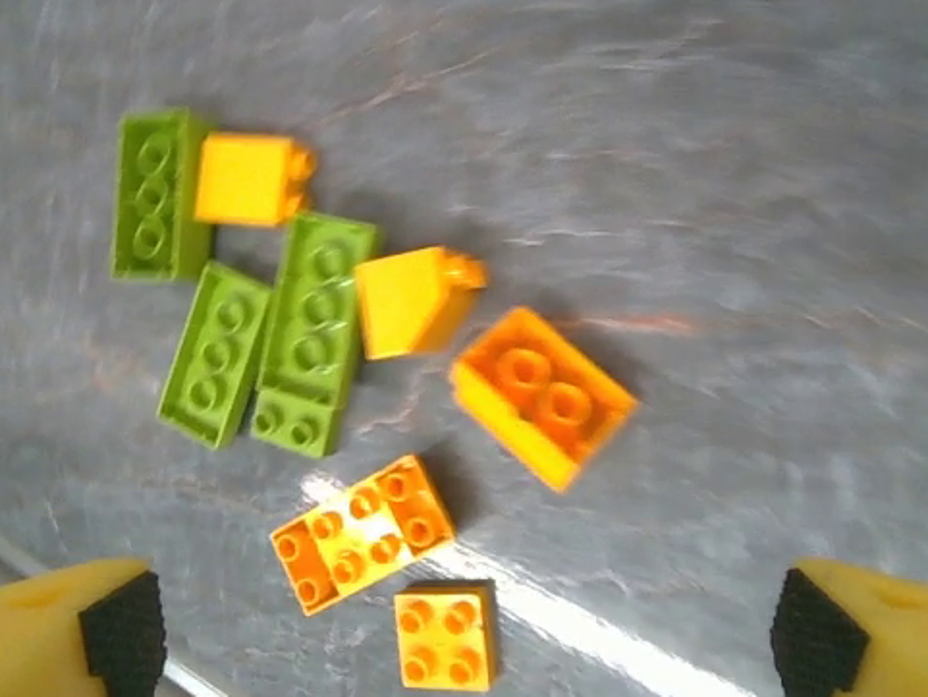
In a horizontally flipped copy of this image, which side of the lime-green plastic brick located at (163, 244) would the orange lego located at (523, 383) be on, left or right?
left

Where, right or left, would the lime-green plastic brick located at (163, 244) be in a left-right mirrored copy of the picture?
right

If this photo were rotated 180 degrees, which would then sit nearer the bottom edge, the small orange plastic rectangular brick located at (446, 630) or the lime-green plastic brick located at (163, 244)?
the lime-green plastic brick

